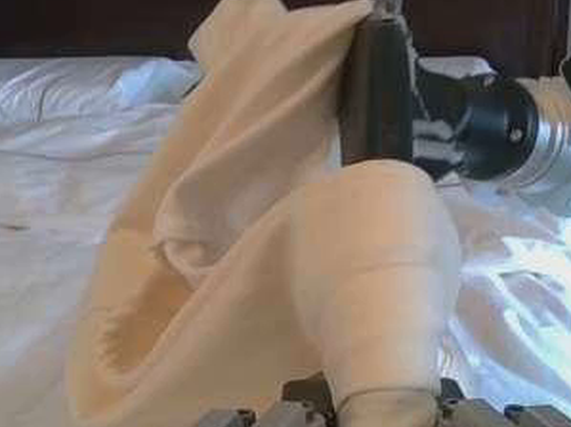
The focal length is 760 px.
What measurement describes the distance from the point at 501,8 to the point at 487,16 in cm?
3.7

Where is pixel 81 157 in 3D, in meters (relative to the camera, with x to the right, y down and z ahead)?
(-0.337, -0.093, 1.267)

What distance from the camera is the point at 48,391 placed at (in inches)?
28.66

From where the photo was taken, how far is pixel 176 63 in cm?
207.1

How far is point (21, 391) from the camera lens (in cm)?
73.2

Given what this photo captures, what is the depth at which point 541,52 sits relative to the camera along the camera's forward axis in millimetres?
1843

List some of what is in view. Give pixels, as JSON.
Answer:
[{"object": "hanger", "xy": [379, 90]}]

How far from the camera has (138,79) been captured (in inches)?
74.69

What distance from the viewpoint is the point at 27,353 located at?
793mm

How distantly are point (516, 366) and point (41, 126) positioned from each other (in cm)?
100.2

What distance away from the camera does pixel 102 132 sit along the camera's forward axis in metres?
1.35

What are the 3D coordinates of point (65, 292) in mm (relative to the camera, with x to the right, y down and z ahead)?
(-261, 95, 912)

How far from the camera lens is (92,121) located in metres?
1.43
